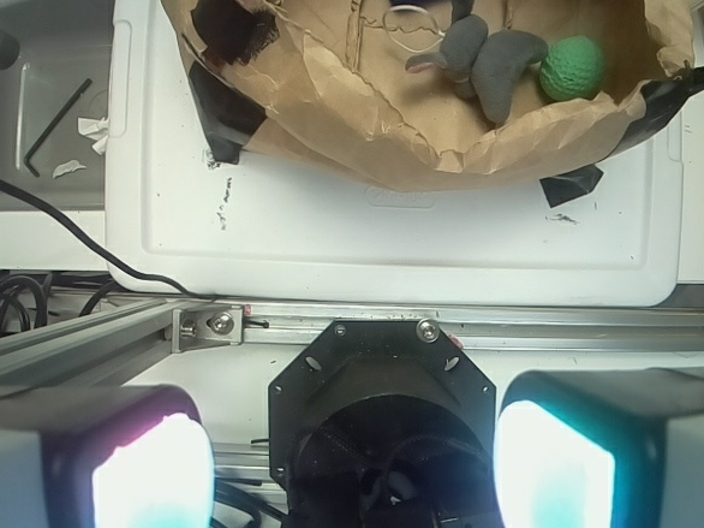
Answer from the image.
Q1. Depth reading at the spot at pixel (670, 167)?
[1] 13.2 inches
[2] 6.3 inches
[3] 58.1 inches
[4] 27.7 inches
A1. 1

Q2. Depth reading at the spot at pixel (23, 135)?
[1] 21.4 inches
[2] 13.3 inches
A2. 2

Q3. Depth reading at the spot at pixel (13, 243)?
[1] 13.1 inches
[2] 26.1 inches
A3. 1

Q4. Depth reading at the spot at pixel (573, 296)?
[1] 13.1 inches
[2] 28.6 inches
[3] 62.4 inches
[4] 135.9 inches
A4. 1

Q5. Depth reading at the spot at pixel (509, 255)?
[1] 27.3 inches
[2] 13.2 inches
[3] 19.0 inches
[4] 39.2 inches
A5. 2

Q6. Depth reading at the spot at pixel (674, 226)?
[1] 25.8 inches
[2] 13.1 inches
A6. 2

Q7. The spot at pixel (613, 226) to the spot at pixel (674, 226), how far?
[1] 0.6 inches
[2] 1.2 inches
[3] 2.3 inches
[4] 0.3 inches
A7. 3

